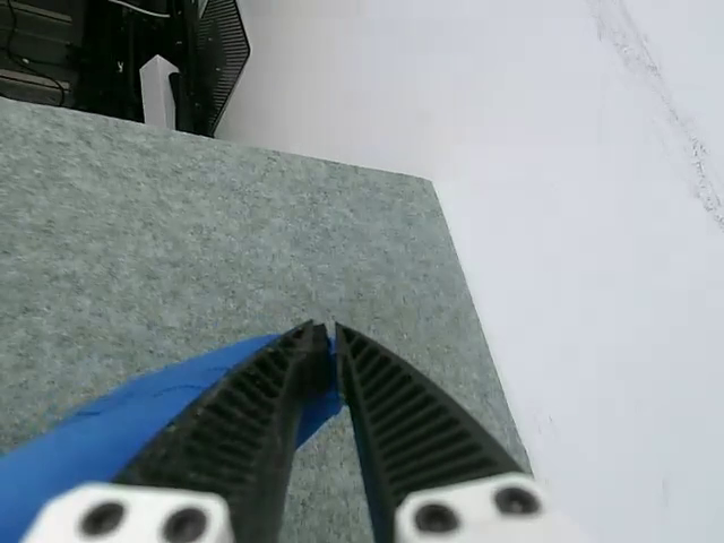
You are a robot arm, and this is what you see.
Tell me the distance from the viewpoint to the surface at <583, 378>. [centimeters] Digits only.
38.1
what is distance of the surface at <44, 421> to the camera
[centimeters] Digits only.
28.6
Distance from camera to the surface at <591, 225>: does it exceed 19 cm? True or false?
True
